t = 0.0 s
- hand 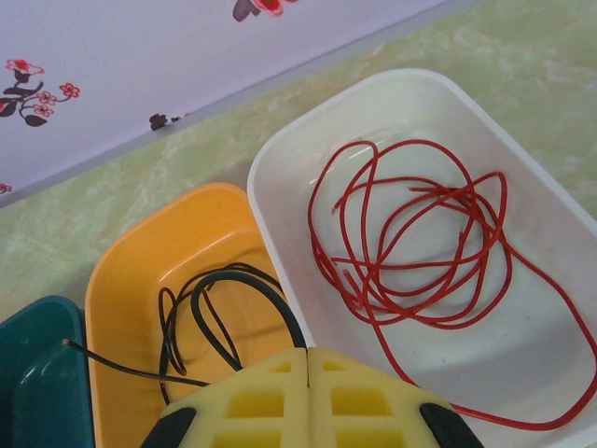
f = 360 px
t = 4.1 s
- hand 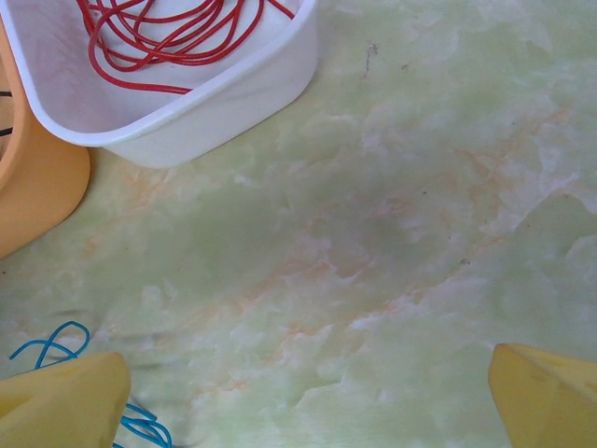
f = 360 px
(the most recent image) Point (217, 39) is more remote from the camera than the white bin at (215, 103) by seven centimetres.
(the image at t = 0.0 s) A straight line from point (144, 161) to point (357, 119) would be twenty-eight centimetres long.
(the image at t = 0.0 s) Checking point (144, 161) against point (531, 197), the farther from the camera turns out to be point (144, 161).
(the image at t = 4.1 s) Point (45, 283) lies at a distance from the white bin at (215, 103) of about seventeen centimetres.
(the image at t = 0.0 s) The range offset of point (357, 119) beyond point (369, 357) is four centimetres.
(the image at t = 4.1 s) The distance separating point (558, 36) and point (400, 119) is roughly ten centimetres.
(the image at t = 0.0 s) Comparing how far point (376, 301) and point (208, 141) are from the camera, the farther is point (208, 141).
